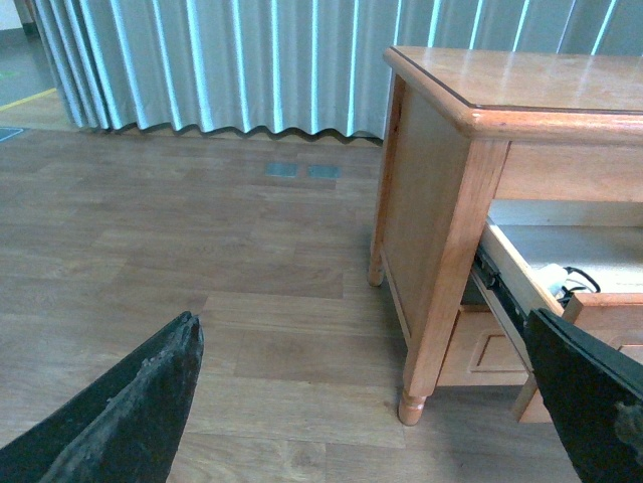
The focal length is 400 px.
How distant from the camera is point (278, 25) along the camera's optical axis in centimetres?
169.4

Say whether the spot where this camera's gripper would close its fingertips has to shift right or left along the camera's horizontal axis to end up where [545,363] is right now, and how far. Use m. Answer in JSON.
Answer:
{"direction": "right", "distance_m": 0.042}

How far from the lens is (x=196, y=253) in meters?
1.106

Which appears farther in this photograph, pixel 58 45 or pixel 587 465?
pixel 58 45

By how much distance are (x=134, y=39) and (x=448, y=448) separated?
1932mm

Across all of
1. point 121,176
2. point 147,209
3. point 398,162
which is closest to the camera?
point 398,162

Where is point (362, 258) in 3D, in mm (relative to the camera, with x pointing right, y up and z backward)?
(112, -29, -1097)

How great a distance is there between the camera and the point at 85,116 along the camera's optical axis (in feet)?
6.408

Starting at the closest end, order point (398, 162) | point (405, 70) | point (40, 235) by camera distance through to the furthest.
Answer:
point (405, 70)
point (398, 162)
point (40, 235)

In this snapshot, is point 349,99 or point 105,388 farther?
point 349,99

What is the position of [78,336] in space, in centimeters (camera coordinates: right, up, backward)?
(-50.6, -18.6, -83.1)

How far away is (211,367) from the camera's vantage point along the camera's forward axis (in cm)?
76.7

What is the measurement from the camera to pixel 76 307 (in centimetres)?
90.5

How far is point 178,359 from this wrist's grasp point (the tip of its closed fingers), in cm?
4.4

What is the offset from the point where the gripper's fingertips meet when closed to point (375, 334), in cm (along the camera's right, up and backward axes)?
(10.4, -16.6, -74.8)

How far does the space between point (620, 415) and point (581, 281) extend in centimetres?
47.8

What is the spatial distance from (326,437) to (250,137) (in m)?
1.615

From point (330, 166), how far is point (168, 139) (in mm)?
848

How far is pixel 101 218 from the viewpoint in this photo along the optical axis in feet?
4.125

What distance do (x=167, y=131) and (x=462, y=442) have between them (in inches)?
77.44

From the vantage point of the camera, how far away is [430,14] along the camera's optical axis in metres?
1.649

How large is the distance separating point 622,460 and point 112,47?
215.0 centimetres

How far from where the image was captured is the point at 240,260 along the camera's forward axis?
42.57 inches

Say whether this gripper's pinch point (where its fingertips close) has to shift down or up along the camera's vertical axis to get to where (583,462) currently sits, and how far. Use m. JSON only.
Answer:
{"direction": "down", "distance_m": 0.026}

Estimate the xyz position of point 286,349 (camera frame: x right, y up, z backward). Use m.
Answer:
(-0.069, -0.206, -0.810)

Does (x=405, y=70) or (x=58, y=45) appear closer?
(x=405, y=70)

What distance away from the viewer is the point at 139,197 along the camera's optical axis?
54.73 inches
